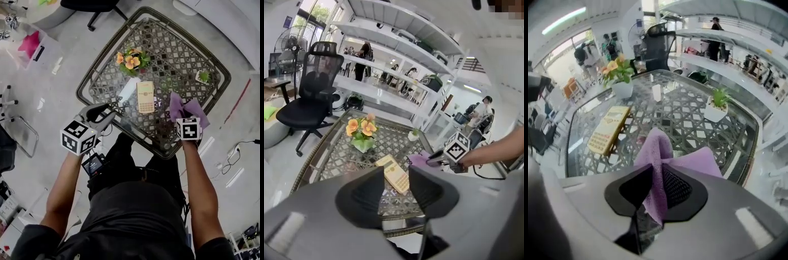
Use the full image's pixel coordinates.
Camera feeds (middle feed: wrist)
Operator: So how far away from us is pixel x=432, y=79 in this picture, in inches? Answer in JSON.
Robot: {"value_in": 41.8}
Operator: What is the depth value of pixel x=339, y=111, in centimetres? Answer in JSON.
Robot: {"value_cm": 118.5}
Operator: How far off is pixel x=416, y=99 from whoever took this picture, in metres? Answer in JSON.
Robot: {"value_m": 4.079}
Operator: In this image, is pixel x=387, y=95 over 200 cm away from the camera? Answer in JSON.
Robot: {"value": false}
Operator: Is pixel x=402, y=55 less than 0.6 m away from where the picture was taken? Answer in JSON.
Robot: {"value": false}
